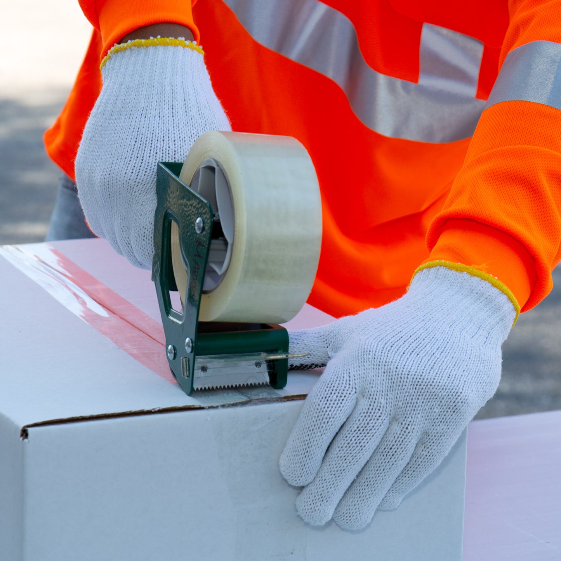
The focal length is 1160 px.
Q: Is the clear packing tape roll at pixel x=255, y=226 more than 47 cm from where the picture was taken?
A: yes
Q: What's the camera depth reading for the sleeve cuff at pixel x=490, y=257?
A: 76.1 cm
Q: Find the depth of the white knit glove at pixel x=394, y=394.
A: 69.1 cm
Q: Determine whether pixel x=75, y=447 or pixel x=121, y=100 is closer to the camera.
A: pixel x=75, y=447
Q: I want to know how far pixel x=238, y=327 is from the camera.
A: 71.9 cm
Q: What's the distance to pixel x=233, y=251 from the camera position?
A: 66.3 cm
